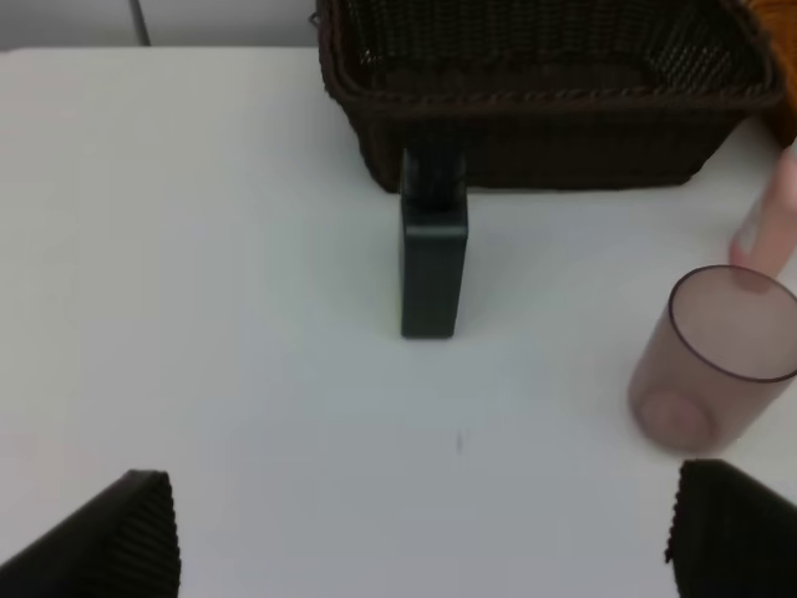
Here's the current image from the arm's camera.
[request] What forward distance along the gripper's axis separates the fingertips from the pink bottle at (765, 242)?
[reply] 0.343 m
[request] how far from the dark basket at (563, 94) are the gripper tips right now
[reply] 0.385 m
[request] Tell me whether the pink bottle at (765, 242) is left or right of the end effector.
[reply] right
